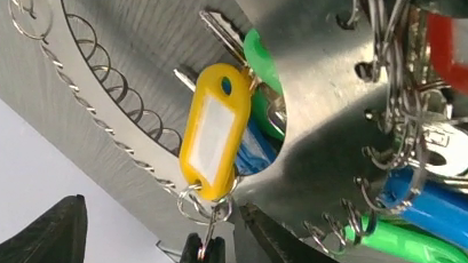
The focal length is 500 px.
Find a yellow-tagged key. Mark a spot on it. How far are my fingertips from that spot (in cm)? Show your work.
Where the fingertips would meet: pixel (158, 213), depth: about 14.9 cm
Yellow-tagged key: pixel (220, 101), depth: about 15.0 cm
Forward = object depth - fingertip depth = 15.0 - 14.9 = 0.1 cm
Right of the fingertips: about 1.8 cm
Down from the fingertips: about -3.4 cm
Straight-line distance = sqrt(forward^2 + right^2 + down^2) = sqrt(0.1^2 + 1.8^2 + (-3.4)^2) = 3.8 cm
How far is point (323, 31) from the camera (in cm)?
9.8
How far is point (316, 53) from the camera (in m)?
0.10
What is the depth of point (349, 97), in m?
0.11
